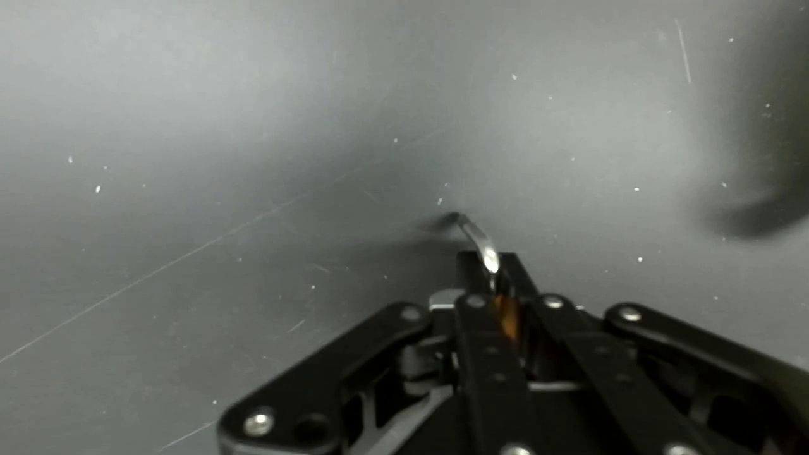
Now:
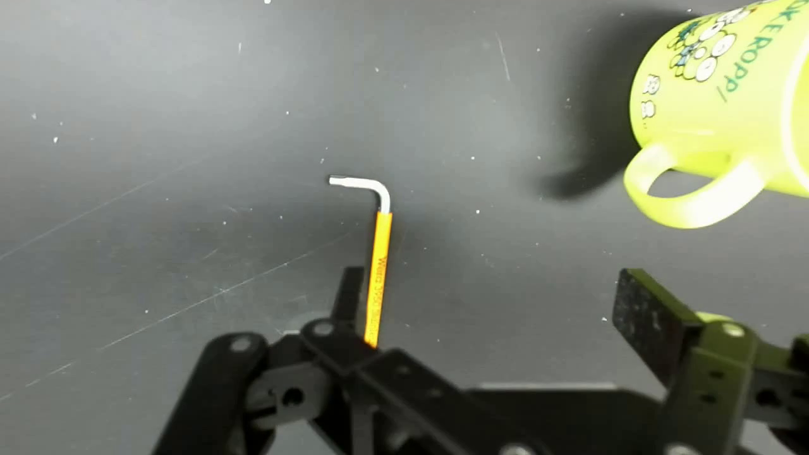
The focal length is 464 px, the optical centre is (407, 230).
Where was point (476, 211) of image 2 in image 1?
[638, 258]
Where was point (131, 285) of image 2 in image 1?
[196, 370]
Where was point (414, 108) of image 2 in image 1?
[561, 126]
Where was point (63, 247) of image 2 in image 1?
[110, 326]
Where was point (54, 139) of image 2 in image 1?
[96, 188]
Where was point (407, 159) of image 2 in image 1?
[550, 194]
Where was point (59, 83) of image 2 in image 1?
[102, 115]
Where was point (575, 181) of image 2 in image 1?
[768, 213]
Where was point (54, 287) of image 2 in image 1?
[99, 377]
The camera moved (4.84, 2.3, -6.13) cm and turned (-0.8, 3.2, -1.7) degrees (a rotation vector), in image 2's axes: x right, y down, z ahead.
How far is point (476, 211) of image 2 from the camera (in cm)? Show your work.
Match in image 1: (638, 258)
Lens distortion: small
Without the rotation = (638, 258) rotated by (0.8, -3.2, 1.7) degrees = (606, 257)
Disparity in x = 606 - 476 = 130 px
Pixels from centre = 606 - 407 = 199 px
Depth = (focal length × move right - pixels from centre × move ahead) / disparity = (464 × 4.84 - 199 × (-6.13)) / 130 = (2245.76 - (-1219.87)) / 130 = 3465.63 / 130 = 26.7 cm
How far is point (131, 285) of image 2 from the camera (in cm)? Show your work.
Match in image 1: (196, 370)
Lens distortion: small
Without the rotation = (196, 370) rotated by (0.8, -3.2, 1.7) degrees = (161, 360)
Disparity in y = 360 - 285 = 75 px
Pixels from centre = 360 - 230 = 130 px
Depth = (focal length × move down - pixels from centre × move ahead) / disparity = (464 × 2.3 - 130 × (-6.13)) / 75 = (1067.2 - (-796.9)) / 75 = 1864.1 / 75 = 24.9 cm
